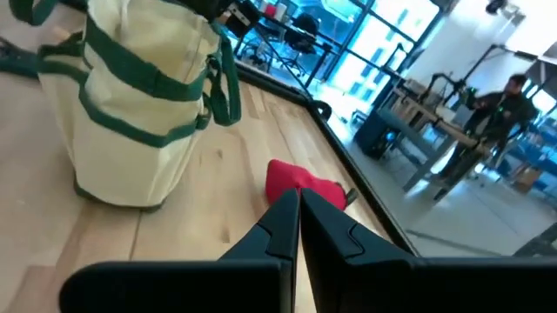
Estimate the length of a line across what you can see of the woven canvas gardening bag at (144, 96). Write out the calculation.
Actual span ≈ 13.8 cm
Edge pixels: (59, 125), (234, 66)
Span in the image = √((234 - 59)² + (125 - 66)²) = 185 px
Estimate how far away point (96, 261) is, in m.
0.20
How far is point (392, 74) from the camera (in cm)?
440.4
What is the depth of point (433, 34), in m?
4.18
